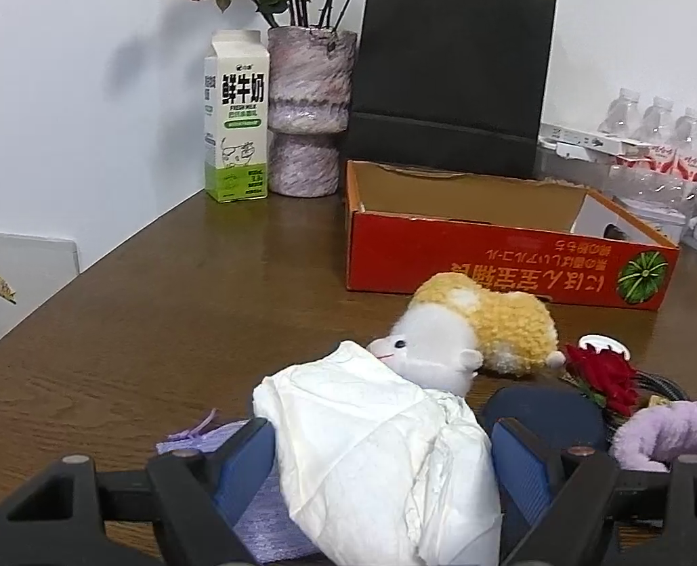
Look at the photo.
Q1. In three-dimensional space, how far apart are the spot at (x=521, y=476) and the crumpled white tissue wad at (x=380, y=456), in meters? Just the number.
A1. 0.041

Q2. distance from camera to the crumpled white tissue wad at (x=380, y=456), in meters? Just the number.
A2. 0.135

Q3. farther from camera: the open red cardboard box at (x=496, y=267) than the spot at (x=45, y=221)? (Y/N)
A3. N

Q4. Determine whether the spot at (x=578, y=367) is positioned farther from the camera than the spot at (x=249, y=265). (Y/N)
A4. N

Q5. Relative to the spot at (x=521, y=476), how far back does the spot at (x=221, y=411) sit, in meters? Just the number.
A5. 0.175

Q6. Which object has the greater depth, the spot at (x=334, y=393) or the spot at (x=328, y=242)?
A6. spot at (x=328, y=242)

